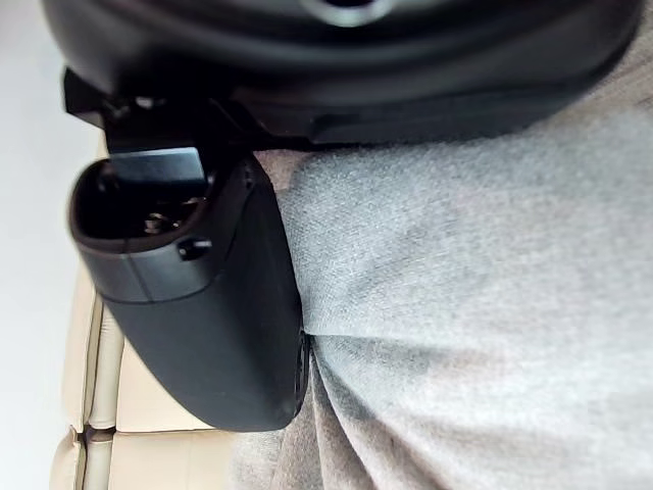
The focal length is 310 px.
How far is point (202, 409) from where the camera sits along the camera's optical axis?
0.071m

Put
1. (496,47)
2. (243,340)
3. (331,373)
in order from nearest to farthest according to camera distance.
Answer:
(496,47) → (243,340) → (331,373)

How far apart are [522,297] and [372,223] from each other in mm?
34

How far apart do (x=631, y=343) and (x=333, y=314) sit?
60 mm

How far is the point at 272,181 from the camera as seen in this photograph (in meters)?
0.074

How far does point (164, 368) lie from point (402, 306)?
0.052 m

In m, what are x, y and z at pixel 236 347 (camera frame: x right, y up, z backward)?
(-0.020, -0.020, -0.062)

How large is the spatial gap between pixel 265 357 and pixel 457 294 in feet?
0.146

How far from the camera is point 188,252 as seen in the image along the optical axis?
4.9cm

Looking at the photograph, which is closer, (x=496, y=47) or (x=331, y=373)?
(x=496, y=47)

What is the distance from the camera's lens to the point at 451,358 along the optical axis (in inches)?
2.71

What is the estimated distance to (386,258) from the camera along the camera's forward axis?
0.234 feet

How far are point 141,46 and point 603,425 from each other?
0.100 m

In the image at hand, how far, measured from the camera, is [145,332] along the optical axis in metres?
0.056

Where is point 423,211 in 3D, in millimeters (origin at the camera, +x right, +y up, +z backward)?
(20, 8, -68)

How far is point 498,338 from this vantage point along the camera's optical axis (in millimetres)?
64

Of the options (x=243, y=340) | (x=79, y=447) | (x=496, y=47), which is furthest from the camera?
(x=79, y=447)

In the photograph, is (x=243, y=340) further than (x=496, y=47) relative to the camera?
Yes

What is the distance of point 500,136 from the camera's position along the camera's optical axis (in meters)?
0.061

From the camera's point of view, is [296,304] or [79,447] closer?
[296,304]

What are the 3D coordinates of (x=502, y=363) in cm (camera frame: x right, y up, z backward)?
(3.5, -2.4, -6.4)

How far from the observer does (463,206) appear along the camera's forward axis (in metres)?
0.065
